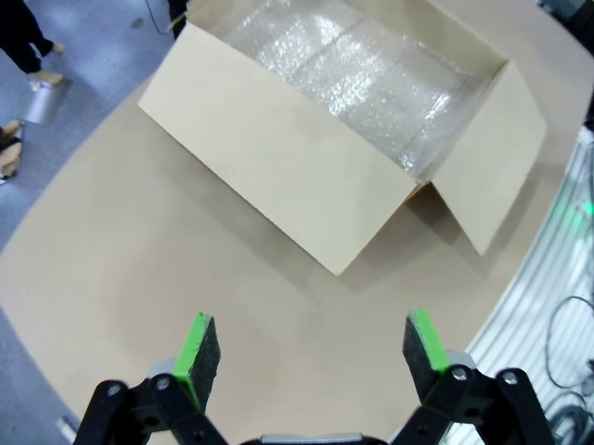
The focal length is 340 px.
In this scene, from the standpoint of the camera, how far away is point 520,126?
355 mm

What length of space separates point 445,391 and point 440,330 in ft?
1.141

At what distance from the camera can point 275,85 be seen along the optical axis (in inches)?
13.29

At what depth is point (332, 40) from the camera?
1.466 feet

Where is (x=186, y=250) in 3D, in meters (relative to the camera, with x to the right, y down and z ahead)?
(-0.137, 0.029, 0.402)

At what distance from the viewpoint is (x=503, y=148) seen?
1.123ft

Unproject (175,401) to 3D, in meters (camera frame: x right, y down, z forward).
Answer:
(-0.035, 0.051, 0.085)

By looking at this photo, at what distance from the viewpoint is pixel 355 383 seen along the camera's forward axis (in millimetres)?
374

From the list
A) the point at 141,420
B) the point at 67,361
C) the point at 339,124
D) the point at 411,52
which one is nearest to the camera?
the point at 141,420

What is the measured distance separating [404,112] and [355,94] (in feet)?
0.232

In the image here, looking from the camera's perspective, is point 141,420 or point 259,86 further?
point 259,86

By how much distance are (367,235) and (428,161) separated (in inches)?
5.32

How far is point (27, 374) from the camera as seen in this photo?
119.0 centimetres

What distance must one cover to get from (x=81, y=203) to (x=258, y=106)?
0.955 feet

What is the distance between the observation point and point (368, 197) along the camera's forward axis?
0.330 m

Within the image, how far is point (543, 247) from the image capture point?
0.547m

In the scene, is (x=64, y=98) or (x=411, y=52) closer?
(x=411, y=52)

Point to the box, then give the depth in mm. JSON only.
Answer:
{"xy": [306, 185], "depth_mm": 345}
